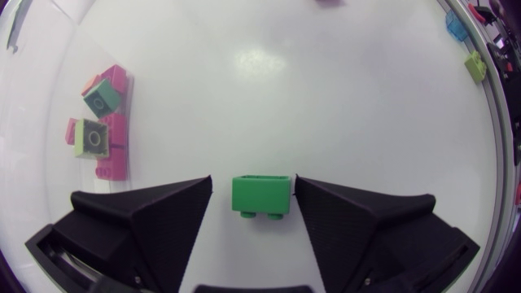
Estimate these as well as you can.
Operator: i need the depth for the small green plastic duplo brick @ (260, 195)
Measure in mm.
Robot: 94 mm
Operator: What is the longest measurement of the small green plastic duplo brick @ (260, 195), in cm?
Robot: 3.2 cm
